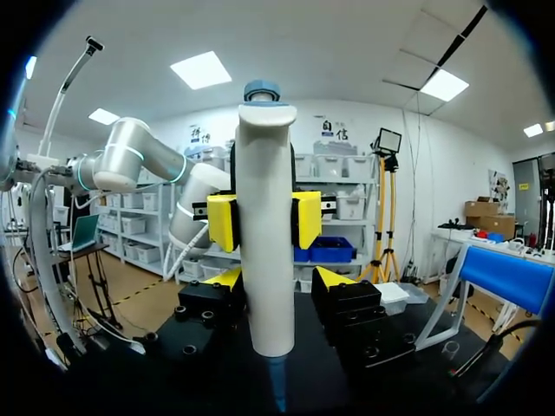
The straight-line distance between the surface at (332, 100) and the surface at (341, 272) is 236 cm.
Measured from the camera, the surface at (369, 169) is 170 cm away.
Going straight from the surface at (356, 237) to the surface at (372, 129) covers 152 cm.
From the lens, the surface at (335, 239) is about 216 cm away.
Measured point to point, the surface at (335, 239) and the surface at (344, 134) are 139 cm apart.
